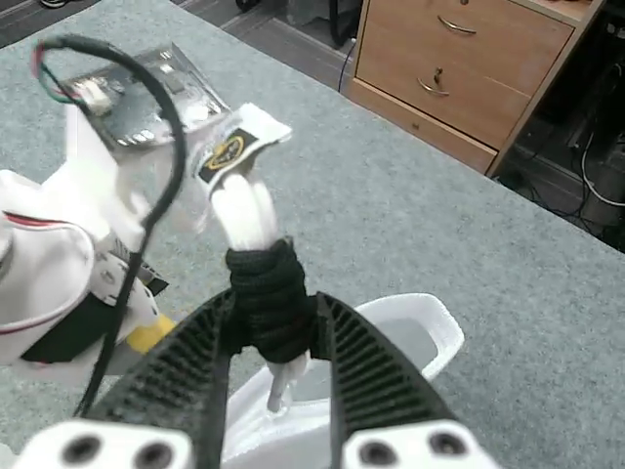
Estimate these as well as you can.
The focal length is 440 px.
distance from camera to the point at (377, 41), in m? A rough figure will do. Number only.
1.19
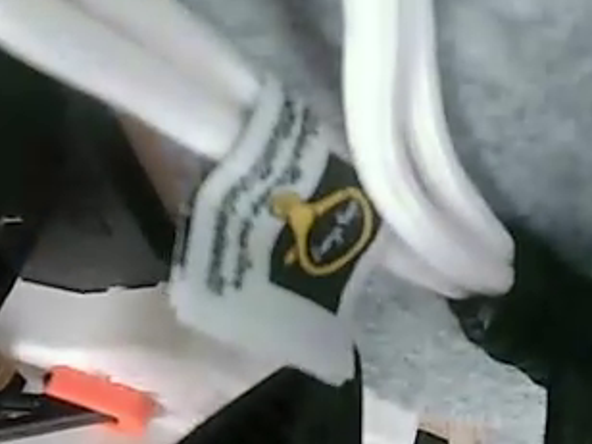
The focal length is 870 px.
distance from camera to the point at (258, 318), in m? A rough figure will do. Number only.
0.10
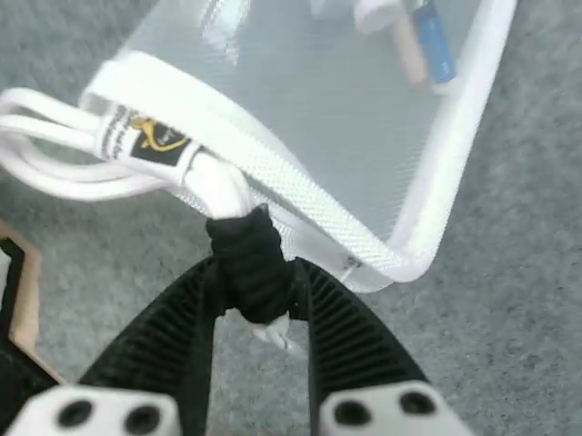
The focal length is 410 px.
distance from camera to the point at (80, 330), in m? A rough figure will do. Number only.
0.25
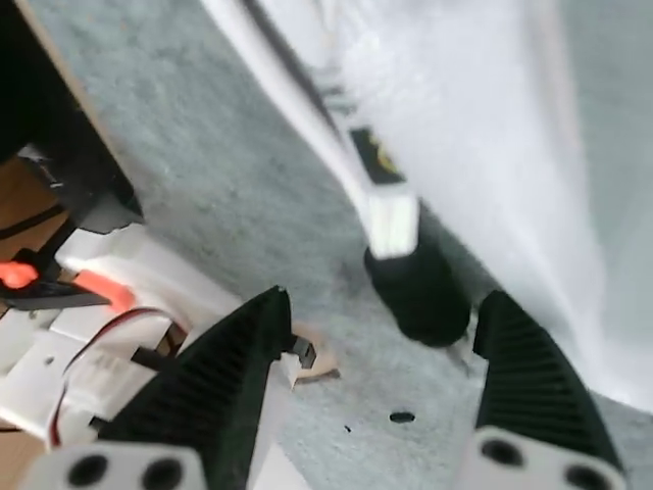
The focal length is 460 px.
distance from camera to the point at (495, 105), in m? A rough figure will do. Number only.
0.08
